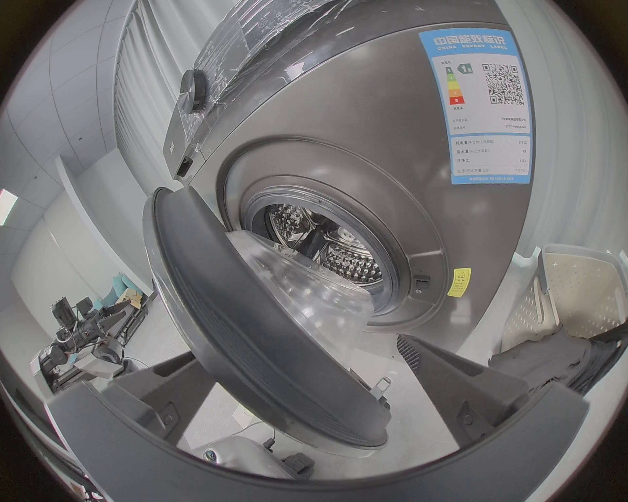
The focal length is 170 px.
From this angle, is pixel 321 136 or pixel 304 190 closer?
pixel 321 136

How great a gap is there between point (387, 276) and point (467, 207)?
14.1 centimetres

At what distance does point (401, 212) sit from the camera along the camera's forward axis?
15.3cm

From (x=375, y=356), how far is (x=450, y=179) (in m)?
0.63

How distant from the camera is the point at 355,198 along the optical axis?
0.17 metres

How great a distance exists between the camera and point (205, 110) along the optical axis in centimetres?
15.1

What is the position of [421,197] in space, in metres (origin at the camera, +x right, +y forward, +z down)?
(0.091, 0.128, -0.046)

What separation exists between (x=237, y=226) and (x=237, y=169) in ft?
0.55

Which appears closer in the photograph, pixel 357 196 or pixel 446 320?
pixel 357 196

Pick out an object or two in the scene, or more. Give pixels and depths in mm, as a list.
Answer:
- steel drum (327, 242): 662 mm

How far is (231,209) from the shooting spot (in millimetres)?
326

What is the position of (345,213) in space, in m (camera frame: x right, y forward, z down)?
(0.036, 0.195, -0.044)

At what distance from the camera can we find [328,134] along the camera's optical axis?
130mm

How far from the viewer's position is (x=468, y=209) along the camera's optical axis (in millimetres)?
110

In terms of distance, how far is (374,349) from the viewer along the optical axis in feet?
1.63

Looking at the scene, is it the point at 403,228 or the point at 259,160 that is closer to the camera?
the point at 403,228

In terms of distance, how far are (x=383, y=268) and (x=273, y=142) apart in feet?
0.67

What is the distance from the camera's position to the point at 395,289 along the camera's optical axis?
239 millimetres
